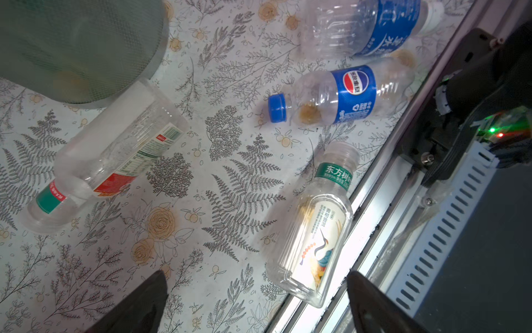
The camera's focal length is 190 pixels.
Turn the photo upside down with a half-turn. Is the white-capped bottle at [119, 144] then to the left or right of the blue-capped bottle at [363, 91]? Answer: right
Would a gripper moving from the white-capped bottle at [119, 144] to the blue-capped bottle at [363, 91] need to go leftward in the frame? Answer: no
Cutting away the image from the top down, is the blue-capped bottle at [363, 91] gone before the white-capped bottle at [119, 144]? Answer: yes
